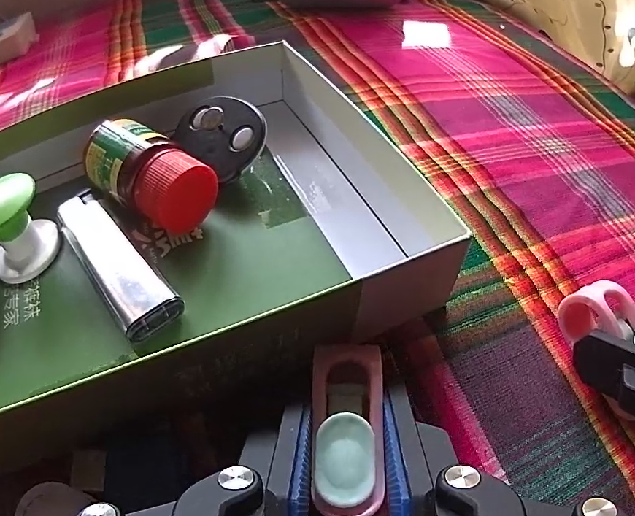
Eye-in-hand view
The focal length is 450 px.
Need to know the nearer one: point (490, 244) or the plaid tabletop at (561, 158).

That would be point (490, 244).

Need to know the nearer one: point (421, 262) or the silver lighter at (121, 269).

That would be point (421, 262).

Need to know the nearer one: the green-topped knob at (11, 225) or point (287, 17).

That would be the green-topped knob at (11, 225).

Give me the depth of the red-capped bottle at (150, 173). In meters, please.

Approximately 0.150 m.

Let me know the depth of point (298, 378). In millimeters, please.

Somewhere near 131 mm.

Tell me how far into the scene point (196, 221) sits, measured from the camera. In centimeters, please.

16.6 cm or so.

